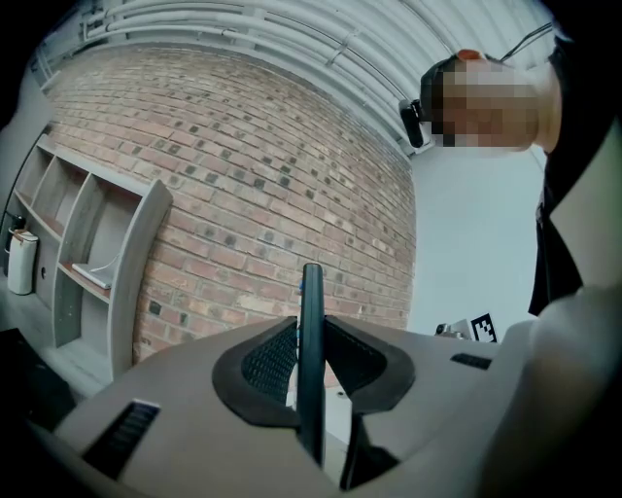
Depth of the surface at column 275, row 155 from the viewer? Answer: 552 millimetres
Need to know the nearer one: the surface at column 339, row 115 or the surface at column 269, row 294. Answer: the surface at column 269, row 294
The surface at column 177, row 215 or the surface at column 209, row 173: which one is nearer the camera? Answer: the surface at column 177, row 215
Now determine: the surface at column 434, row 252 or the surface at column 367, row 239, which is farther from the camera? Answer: the surface at column 434, row 252
